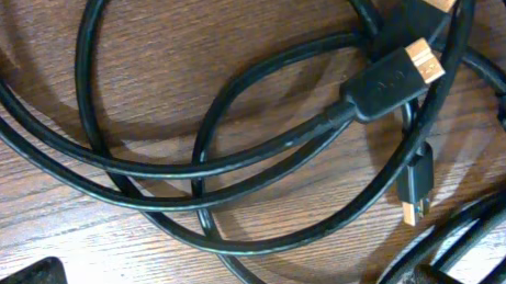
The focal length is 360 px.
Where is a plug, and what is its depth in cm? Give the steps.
Position in the image: (391, 82)
Endpoints: (354, 104), (434, 56)
Size in pixels = √((434 - 354)² + (104 - 56)²) = 93 px
Physical size ≈ 2.6 cm
Distance from the camera = focal length × physical size / size in pixels = 360 × 2.6 / 93 = 10.1 cm
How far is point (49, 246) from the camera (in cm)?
15.8
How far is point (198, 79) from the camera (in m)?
0.134
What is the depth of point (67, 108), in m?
0.139
